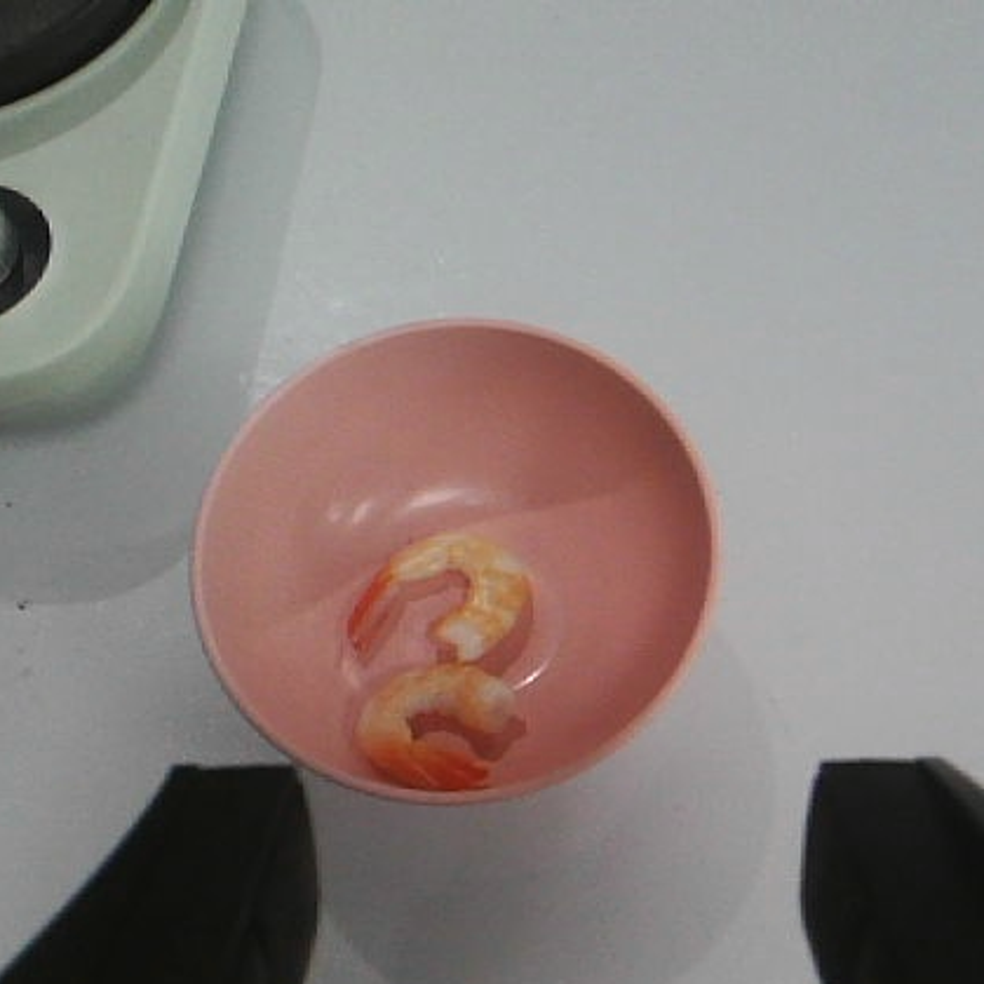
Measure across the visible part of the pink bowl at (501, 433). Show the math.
True size ≈ 13.3 cm
Edge pixels: (193, 562), (715, 562)
Apparent size = 715 - 193 = 522 px
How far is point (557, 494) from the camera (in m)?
0.35
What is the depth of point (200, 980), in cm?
8.5
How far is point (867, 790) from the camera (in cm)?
10.5
